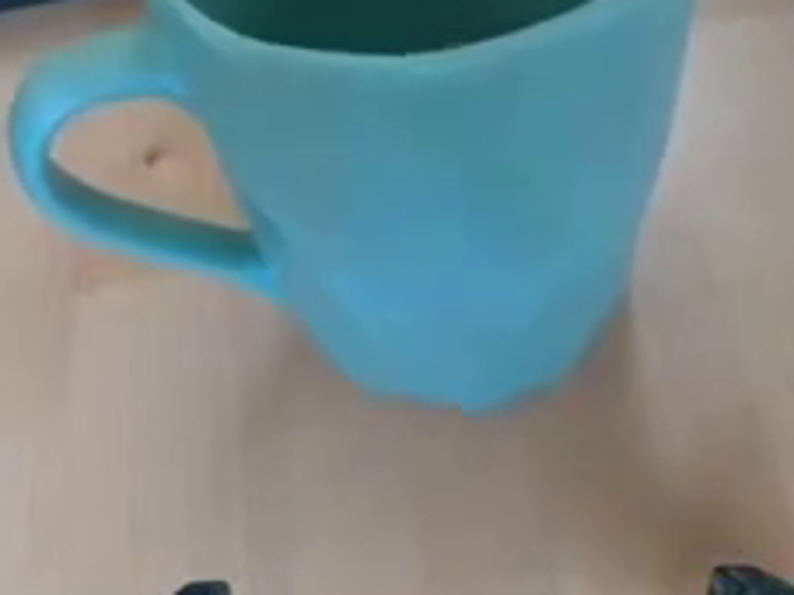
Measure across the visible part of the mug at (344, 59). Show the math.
True span ≈ 8.6 cm
Opposite edges: (148, 12), (668, 138)
Span in the image = √((668 - 148)² + (138 - 12)²) = 535 px
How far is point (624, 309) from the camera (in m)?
0.238
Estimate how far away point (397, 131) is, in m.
0.162
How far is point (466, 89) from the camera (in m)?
0.155
